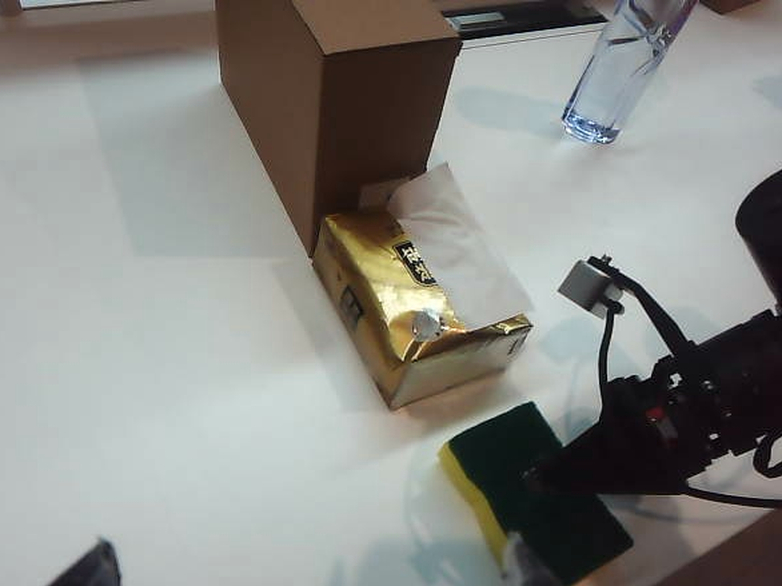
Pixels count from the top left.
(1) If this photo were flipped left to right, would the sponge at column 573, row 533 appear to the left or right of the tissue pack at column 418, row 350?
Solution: Left
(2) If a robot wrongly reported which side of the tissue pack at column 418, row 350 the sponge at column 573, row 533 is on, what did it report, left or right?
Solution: Left
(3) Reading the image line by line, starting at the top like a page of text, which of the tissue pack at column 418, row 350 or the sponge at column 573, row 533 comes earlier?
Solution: The tissue pack
